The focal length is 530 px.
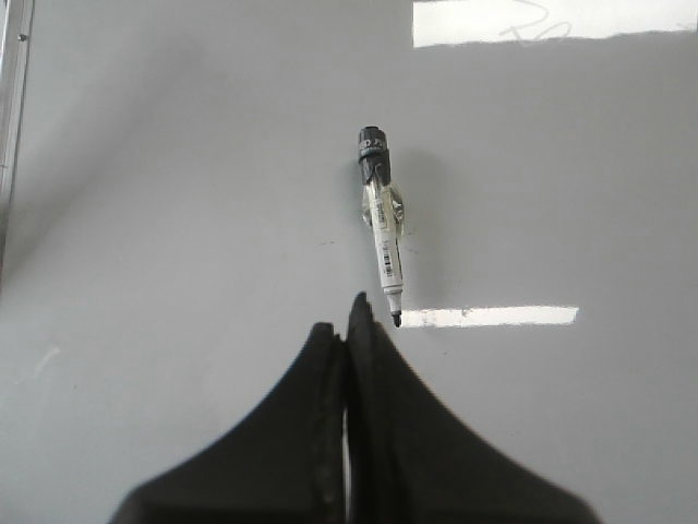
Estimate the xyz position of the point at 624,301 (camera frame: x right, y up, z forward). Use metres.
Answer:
(0.182, -0.043, 0.357)

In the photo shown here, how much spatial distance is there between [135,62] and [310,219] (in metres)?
0.187

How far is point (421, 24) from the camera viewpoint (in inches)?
16.29

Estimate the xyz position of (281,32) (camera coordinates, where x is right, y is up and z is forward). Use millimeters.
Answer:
(-53, 159, 417)

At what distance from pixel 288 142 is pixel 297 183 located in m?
0.033

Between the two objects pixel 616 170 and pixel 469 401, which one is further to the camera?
pixel 616 170

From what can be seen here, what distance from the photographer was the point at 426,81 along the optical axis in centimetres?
40.2

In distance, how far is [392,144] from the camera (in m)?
0.391

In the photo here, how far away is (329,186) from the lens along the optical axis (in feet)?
1.264

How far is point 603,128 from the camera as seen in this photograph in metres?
0.387

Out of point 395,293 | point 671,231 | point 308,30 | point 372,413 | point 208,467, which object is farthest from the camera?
point 308,30

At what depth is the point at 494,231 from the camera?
1.221ft

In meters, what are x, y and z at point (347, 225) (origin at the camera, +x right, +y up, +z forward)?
(-0.002, 0.009, 0.378)

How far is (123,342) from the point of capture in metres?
0.363

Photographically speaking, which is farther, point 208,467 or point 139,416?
point 139,416

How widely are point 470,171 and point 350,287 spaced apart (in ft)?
0.392

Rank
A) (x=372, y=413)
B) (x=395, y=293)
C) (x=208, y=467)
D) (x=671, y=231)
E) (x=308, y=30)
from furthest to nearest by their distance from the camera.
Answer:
1. (x=308, y=30)
2. (x=671, y=231)
3. (x=395, y=293)
4. (x=372, y=413)
5. (x=208, y=467)

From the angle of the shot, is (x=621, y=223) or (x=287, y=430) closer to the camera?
(x=287, y=430)

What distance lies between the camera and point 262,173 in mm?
389

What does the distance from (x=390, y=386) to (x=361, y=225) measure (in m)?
0.292

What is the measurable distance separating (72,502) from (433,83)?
1.230 feet

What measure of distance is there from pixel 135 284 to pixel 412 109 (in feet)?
0.768

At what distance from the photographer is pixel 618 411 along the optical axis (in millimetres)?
342
